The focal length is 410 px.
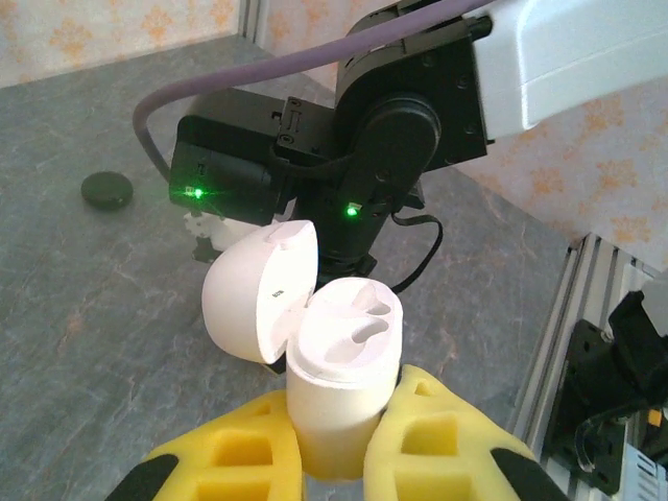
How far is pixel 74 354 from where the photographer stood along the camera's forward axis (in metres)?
0.330

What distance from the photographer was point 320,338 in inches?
2.99

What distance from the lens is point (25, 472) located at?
0.274 meters

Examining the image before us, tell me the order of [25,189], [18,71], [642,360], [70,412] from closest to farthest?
[70,412]
[642,360]
[25,189]
[18,71]

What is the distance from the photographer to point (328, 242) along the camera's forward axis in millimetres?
245

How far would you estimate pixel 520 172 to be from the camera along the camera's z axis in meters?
0.678

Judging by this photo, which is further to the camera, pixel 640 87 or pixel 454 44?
pixel 640 87

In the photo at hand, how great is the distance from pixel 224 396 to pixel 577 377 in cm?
36.6

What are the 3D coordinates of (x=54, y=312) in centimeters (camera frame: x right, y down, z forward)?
(-23.4, 5.2, 34.8)

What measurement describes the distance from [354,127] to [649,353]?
331mm

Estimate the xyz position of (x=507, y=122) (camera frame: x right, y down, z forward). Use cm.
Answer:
(7.7, -5.6, 17.7)

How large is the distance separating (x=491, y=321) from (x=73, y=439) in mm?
420

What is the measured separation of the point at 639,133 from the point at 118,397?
0.698 metres

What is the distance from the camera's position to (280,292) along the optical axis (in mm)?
81

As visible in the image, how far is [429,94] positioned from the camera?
0.555ft

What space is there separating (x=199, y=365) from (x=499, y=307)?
1.150ft

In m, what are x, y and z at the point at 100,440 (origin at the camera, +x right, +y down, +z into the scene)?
(-0.167, 0.138, 0.297)

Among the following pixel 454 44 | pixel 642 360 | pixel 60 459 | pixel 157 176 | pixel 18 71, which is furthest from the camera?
pixel 18 71

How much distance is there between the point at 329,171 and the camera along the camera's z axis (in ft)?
0.667

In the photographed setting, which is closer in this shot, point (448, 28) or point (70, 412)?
point (448, 28)

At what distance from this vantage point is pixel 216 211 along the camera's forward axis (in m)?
0.230

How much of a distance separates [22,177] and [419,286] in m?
0.449

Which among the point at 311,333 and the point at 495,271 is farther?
the point at 495,271
